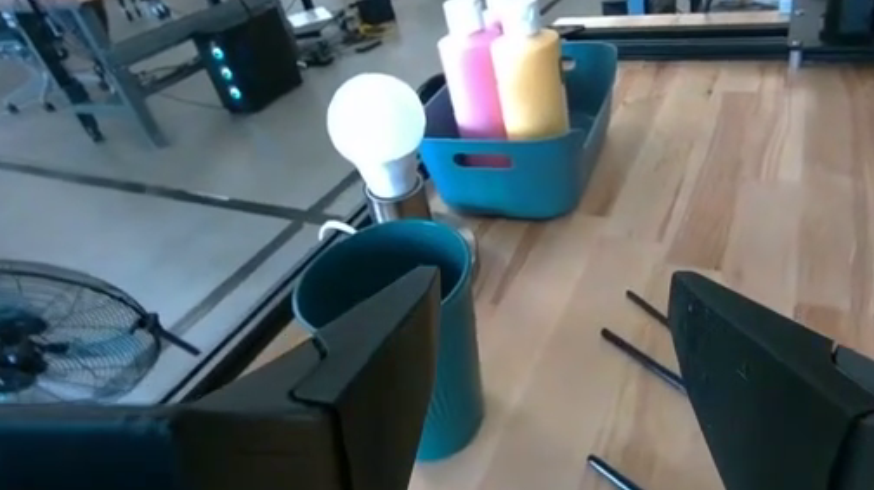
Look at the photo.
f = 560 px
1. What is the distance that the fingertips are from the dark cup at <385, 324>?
41 mm away.
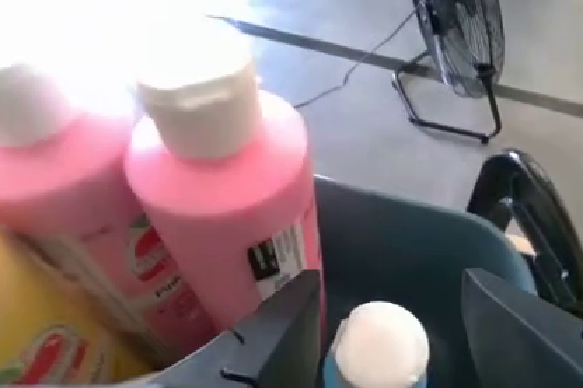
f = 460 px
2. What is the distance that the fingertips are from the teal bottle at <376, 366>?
27 mm away.
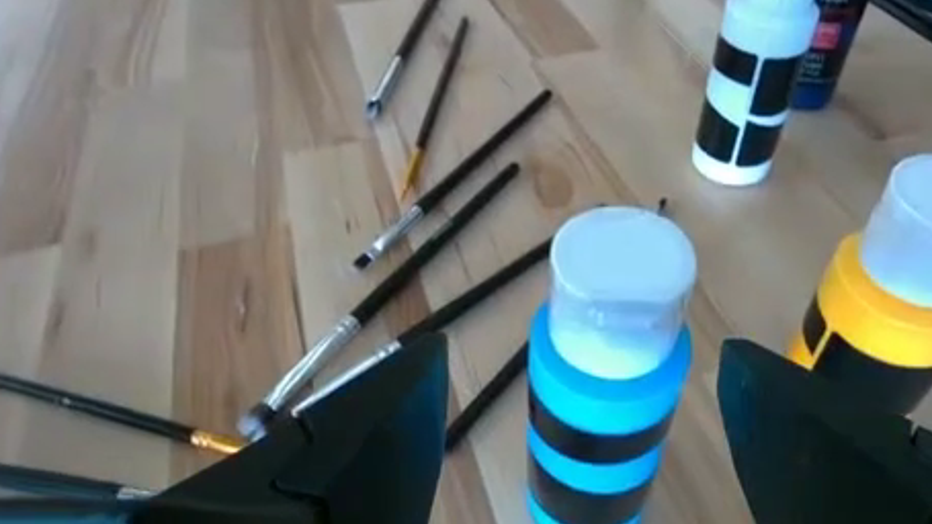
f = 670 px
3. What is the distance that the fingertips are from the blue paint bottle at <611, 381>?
21 mm away.
